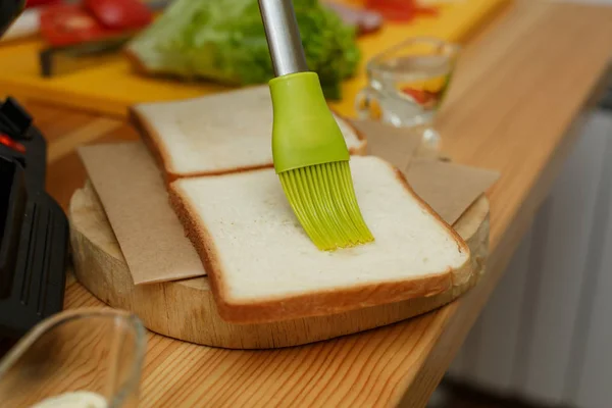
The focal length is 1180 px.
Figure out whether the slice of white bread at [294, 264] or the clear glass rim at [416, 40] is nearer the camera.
Looks like the slice of white bread.
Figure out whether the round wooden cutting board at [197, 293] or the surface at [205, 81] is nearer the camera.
Looks like the round wooden cutting board at [197, 293].
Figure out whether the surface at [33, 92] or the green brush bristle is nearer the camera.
Looks like the green brush bristle.
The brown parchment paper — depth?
The brown parchment paper sits about 49.4 centimetres away.
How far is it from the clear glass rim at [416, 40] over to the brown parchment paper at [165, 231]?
That's roughly 28.2 centimetres.
